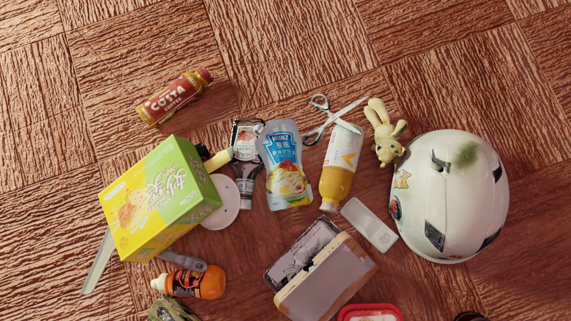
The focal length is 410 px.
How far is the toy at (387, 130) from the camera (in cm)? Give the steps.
Endpoints: (371, 98), (385, 167)
True size ≈ 14.6 cm
Size in pixels = sqrt((385 - 371)^2 + (167 - 98)^2) = 70 px
Distance from the camera = focal length * true size / size in pixels = 410 * 14.6 / 70 = 85.5 cm
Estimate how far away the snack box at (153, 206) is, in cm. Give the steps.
Endpoints: (112, 235), (204, 165)
True size ≈ 22.3 cm
Size in pixels = sqrt((204 - 112)^2 + (235 - 165)^2) = 116 px
Distance from the camera = focal length * true size / size in pixels = 410 * 22.3 / 116 = 78.8 cm
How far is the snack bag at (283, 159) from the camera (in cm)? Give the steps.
Endpoints: (273, 119), (292, 207)
True size ≈ 18.8 cm
Size in pixels = sqrt((292 - 273)^2 + (207 - 119)^2) = 90 px
Distance from the camera = focal length * true size / size in pixels = 410 * 18.8 / 90 = 85.6 cm
